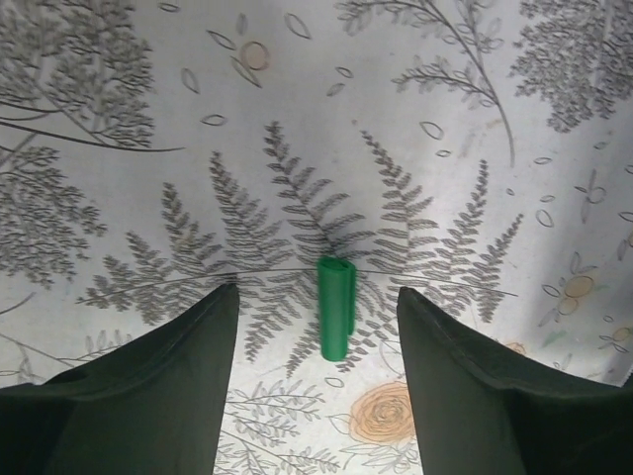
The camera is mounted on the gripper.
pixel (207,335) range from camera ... 107 millimeters
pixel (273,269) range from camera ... 149 millimeters
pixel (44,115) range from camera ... 117 millimeters
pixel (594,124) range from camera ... 141 millimeters
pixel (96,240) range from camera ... 136 millimeters
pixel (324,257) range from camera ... 149 millimeters
